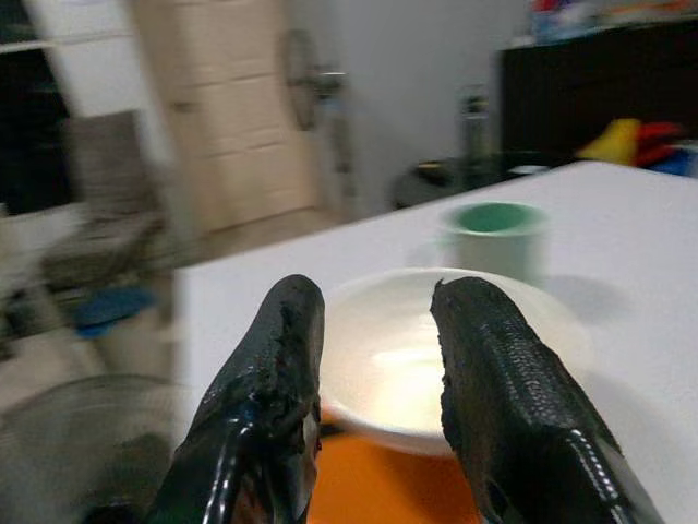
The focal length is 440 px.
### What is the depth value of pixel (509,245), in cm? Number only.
37.5

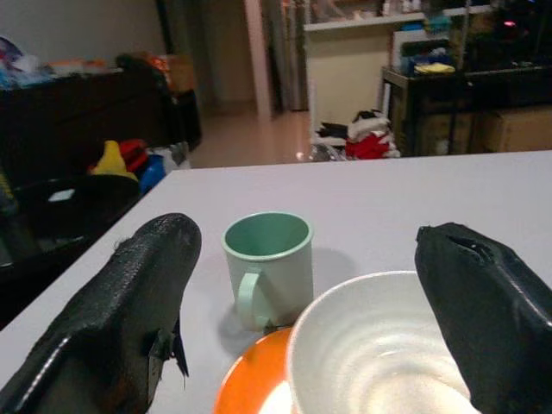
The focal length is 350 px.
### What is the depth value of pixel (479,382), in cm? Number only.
7.4

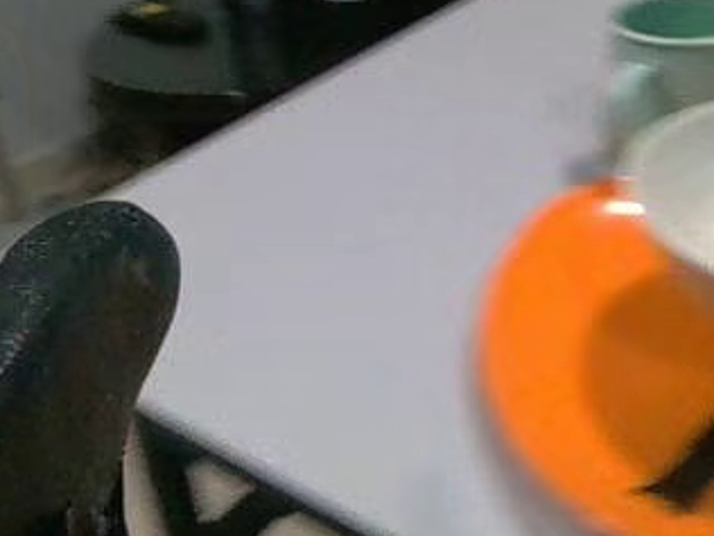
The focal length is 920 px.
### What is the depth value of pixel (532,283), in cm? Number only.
40.3

